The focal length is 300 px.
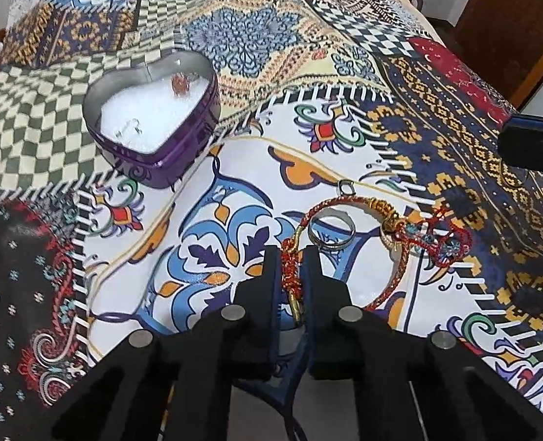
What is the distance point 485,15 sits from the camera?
1.206m

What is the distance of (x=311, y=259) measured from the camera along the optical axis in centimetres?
11.3

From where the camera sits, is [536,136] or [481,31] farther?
[481,31]

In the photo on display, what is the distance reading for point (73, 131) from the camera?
0.197 m

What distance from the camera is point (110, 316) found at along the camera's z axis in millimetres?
128

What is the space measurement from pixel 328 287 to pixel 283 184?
2.68 inches

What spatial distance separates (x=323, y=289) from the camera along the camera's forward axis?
0.096 metres

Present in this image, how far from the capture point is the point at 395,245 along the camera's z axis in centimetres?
13.2

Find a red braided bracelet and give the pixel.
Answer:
[396,251]

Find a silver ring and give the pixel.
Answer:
(332, 229)

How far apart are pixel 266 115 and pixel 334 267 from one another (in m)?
0.105

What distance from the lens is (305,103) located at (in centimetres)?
18.4

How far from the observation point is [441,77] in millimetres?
254

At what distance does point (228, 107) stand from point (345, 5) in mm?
334

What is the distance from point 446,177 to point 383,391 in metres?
0.145

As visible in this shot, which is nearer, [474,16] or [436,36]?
[436,36]

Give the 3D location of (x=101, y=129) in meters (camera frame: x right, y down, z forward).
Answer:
(-0.119, -0.058, 0.177)

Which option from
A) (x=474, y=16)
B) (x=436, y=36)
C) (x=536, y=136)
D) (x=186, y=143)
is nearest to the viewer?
(x=536, y=136)

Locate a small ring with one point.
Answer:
(346,187)

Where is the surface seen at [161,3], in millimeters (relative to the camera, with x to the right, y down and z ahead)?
(-176, -319, 346)

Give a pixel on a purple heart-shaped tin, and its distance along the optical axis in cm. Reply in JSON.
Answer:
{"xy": [155, 119], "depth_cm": 18.1}
